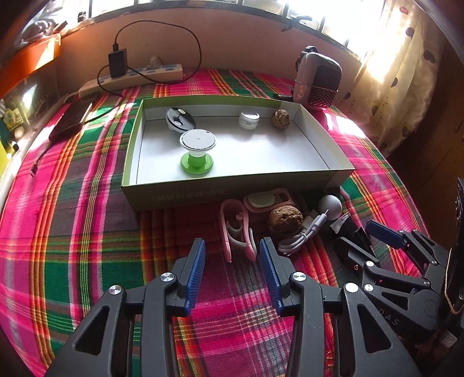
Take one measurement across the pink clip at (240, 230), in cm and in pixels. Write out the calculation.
Actual size ≈ 2.3 cm
Edges: (221, 232), (251, 229)
Size in pixels = √((251 - 221)² + (232 - 229)²) = 30 px
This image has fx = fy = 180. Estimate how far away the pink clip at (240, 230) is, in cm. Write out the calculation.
Depth = focal length · actual size / size in pixels = 180 · 2.3 / 30 = 13.8 cm
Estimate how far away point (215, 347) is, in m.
0.09
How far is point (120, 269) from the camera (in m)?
0.11
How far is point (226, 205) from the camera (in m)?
0.14
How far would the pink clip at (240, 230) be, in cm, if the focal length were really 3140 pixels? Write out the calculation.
Depth = focal length · actual size / size in pixels = 3140 · 2.3 / 30 = 240.7 cm
